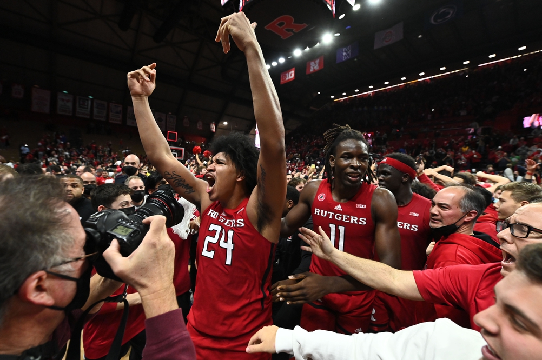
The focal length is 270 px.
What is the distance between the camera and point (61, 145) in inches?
672

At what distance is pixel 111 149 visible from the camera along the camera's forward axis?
1933 cm

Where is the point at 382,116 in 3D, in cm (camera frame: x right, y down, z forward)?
(910, -523, 2194)

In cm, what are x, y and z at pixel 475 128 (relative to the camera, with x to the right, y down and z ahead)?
(1123, -282, 1477)

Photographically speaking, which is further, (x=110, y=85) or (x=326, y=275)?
(x=110, y=85)

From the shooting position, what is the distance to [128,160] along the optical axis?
6.02 metres

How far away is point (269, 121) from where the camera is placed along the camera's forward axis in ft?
4.62

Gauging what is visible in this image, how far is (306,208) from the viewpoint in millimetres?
2460

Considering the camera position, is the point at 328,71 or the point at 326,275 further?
the point at 328,71

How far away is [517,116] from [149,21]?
2102cm

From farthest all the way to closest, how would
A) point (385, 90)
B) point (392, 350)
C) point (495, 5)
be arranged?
point (385, 90) > point (495, 5) > point (392, 350)

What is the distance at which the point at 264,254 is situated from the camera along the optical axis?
1686mm

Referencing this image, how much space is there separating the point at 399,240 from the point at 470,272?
551 mm

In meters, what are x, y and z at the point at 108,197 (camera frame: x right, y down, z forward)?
(-1.55, 0.17, 2.51)

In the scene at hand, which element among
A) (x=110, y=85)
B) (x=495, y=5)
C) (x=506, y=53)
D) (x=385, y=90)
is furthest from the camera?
(x=385, y=90)

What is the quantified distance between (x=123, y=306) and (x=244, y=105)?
2208 cm

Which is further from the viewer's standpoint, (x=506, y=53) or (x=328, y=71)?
(x=328, y=71)

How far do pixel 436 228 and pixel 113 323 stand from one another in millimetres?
2675

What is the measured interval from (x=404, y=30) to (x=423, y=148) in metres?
6.56

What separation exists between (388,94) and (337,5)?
53.4ft

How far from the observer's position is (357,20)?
44.4 feet

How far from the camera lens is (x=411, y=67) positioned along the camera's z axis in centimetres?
1757

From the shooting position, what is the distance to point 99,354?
1.99 m
